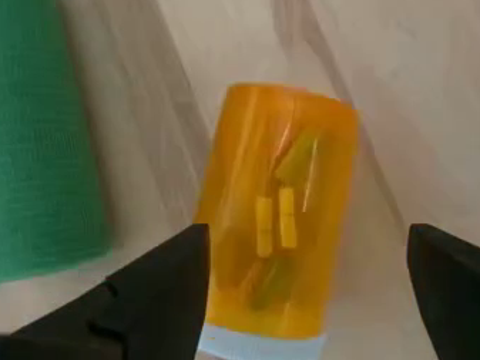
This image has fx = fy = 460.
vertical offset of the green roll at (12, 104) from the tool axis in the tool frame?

Up: 24 mm

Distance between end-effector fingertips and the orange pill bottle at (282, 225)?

About 7 mm

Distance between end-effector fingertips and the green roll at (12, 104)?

About 95 mm

